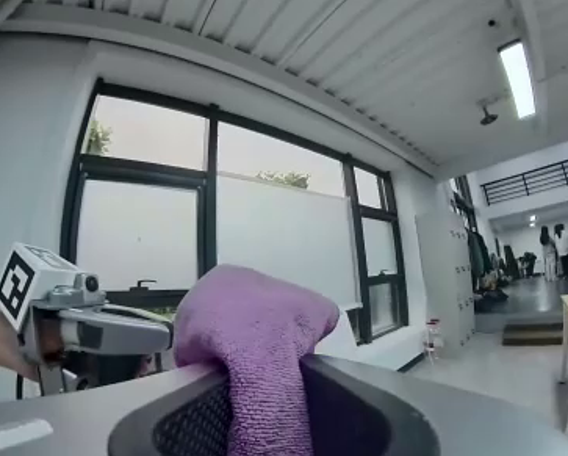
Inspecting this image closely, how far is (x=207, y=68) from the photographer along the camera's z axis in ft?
5.105

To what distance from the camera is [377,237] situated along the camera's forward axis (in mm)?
2859

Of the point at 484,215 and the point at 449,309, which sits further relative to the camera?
the point at 484,215

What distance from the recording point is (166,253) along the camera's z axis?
4.725 feet

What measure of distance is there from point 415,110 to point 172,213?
274.9 centimetres

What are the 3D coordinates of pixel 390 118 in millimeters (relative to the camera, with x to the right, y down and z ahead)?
(1265, -1308, 2568)

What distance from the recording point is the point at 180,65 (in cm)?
143.9

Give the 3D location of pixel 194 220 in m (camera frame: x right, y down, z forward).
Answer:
(-0.627, -0.059, 1.598)

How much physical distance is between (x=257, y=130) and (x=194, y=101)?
615 millimetres

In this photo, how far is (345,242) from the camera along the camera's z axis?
249.5 cm

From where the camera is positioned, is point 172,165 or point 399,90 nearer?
point 172,165

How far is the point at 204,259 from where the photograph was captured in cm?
153.2

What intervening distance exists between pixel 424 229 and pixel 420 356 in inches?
61.95

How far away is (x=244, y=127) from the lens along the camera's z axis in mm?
2033

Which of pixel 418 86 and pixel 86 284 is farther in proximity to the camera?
pixel 418 86

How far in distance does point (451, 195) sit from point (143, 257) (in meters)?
5.409

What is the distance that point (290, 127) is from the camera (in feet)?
7.382
